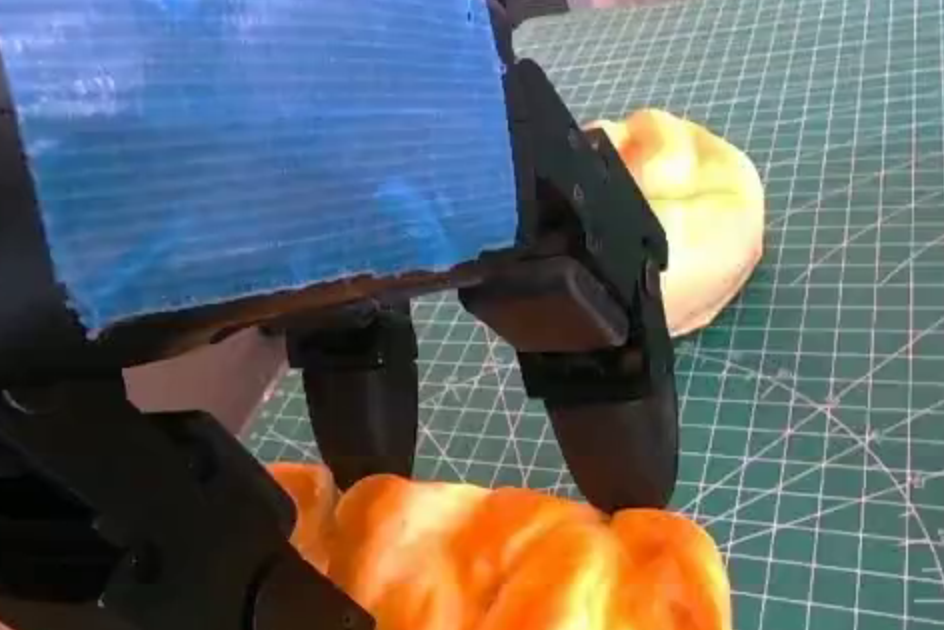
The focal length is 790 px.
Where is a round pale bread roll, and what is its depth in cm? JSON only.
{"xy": [697, 211], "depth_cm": 21.9}
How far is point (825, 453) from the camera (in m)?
0.20
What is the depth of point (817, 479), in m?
0.19
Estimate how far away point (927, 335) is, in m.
0.21
